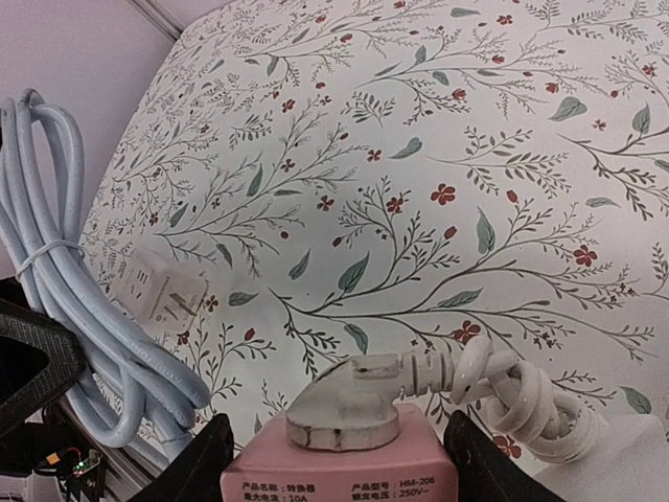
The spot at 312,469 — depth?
0.073 m
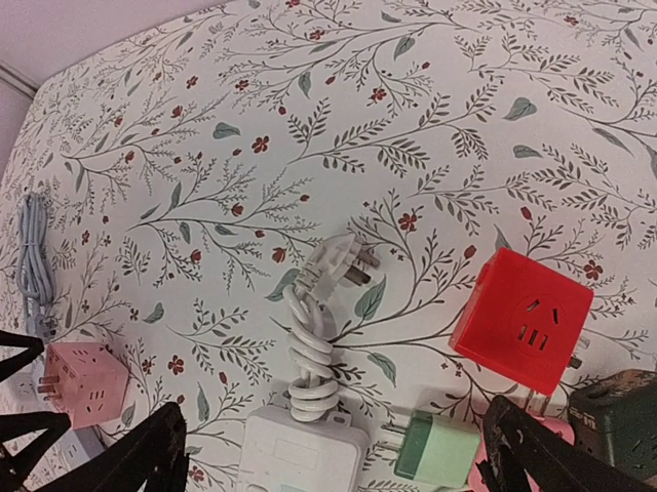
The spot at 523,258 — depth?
0.158 m
